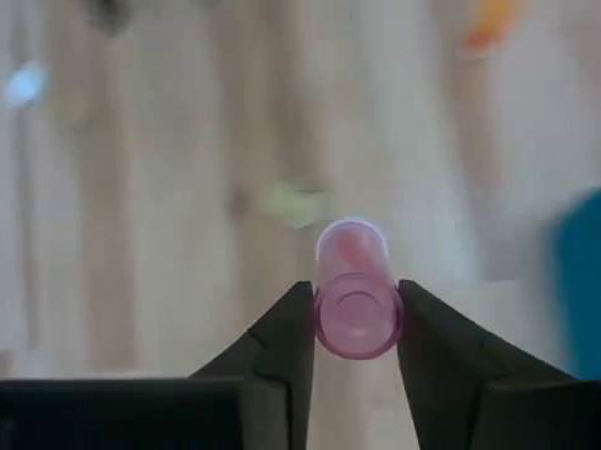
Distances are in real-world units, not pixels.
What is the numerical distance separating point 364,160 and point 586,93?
16.7cm

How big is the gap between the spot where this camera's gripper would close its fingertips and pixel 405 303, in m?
0.019

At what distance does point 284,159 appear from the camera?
12.77 inches

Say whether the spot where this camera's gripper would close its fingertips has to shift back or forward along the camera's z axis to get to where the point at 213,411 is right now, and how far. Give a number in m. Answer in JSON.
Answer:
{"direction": "back", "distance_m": 0.073}

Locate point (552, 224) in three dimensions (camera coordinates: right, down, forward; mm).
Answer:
(179, 0, 279)

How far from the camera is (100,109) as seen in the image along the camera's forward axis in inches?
14.35

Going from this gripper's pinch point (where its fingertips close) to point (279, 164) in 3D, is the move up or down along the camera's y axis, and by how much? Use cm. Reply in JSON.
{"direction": "up", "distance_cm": 6.7}

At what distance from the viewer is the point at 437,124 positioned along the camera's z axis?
0.304m

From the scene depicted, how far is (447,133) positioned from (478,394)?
274 mm

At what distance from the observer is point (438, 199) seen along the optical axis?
0.297 meters

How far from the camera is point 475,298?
0.283 meters

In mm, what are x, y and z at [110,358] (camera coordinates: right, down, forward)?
(-154, 108, 333)

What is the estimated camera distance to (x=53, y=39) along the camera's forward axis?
385 mm

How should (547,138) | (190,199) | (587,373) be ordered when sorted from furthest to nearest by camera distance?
(190,199) > (547,138) > (587,373)

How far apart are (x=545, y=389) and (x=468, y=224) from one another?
0.864ft

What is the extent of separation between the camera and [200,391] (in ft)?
0.116

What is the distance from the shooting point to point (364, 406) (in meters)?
0.289

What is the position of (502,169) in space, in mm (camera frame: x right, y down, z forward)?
(148, -41, 290)

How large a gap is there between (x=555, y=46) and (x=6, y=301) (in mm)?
493

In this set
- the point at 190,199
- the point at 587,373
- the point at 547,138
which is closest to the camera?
the point at 587,373

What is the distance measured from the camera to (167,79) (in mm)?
355

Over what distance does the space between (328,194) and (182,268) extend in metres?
0.132

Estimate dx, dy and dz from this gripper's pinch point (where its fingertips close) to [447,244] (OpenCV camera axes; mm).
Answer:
(93, -5, 183)

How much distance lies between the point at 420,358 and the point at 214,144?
0.289 metres

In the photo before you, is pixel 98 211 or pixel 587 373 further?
pixel 98 211

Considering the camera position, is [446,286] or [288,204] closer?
[446,286]

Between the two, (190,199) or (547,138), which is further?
(190,199)
